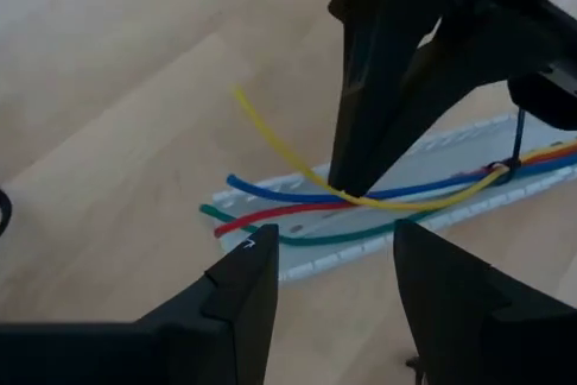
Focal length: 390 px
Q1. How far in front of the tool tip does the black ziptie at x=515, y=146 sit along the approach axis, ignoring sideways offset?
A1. roughly 19.3 cm

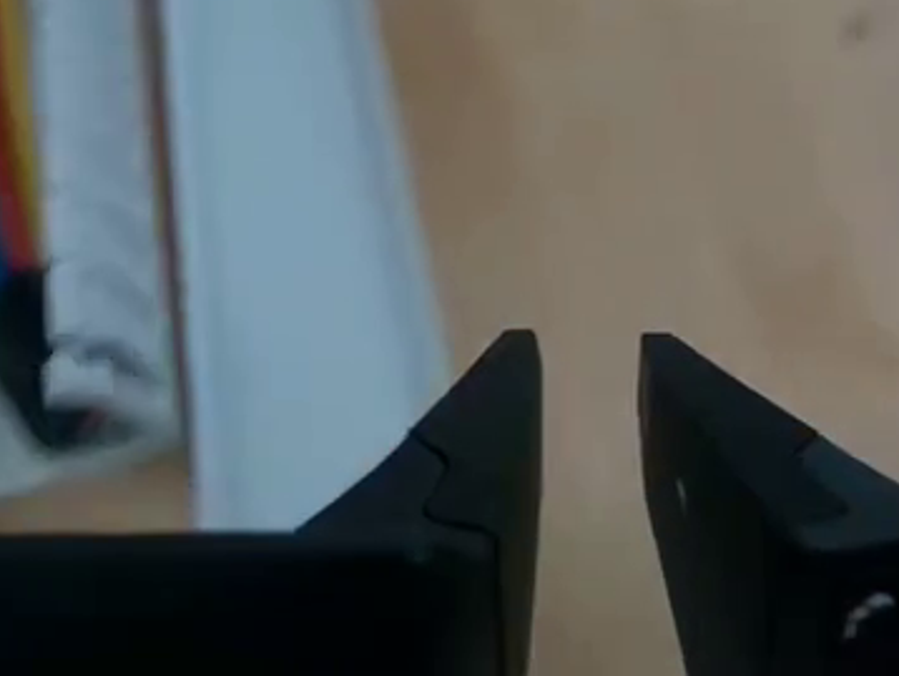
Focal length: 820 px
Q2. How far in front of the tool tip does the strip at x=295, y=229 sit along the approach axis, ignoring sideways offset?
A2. roughly 8.7 cm

